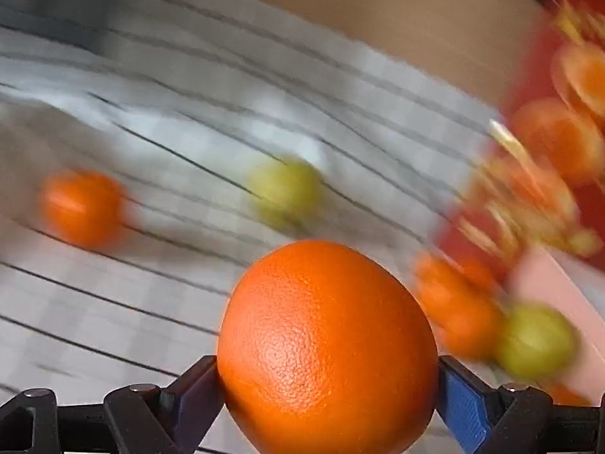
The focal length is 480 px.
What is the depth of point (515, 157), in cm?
45.2
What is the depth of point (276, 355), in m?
0.113
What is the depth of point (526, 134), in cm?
44.2
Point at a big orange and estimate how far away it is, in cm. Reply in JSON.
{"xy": [325, 348], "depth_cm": 11.2}
